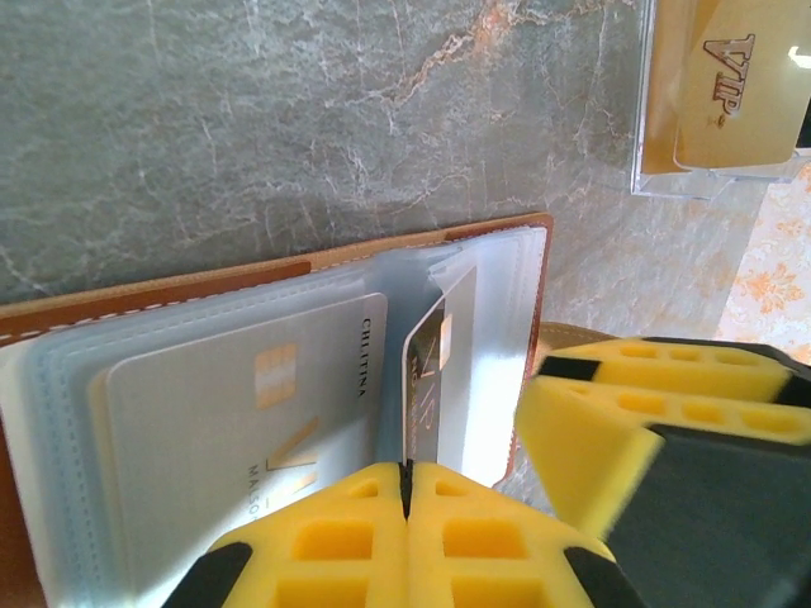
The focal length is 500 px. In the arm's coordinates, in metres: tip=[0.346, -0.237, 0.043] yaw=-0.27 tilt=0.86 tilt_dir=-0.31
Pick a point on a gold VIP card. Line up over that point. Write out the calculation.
Gold VIP card: at (724, 89)
Spot straight below the gripper: (343, 448)
Offset right in the picture ≈ 0.182 m
Offset up in the picture ≈ 0.057 m
Picture right, in the arm's axes = (cos(yaw), sin(yaw)) = (cos(-0.27), sin(-0.27)) = (0.964, -0.267)
Picture up, in the arm's axes = (-sin(yaw), cos(yaw)) = (0.267, 0.964)
Move = offset right × picture right + offset up × picture up = 0.182 × (0.964, -0.267) + 0.057 × (0.267, 0.964) = (0.191, 0.006) m
New position = tip + move = (0.346, -0.237) + (0.191, 0.006) = (0.537, -0.231) m
Length of the move = √(0.191² + 0.006²) = 0.191 m
Lined up to begin with (within 0.02 m)? 0.191 ≥ 0.02, so no
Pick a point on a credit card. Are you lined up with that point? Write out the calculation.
Credit card: at (426, 369)
Spot straight below the gripper: (343, 448)
Offset right in the picture ≈ 0.025 m
Offset up in the picture ≈ 0.008 m
Picture right, in the arm's axes = (cos(yaw), sin(yaw)) = (cos(-0.27), sin(-0.27)) = (0.964, -0.267)
Picture up, in the arm's axes = (-sin(yaw), cos(yaw)) = (0.267, 0.964)
Move = offset right × picture right + offset up × picture up = 0.025 × (0.964, -0.267) + 0.008 × (0.267, 0.964) = (0.026, 0.001) m
New position = tip + move = (0.346, -0.237) + (0.026, 0.001) = (0.372, -0.236) m
Length of the move = √(0.026² + 0.001²) = 0.026 m
Lined up (within 0.02 m)? 0.026 ≥ 0.02, so no
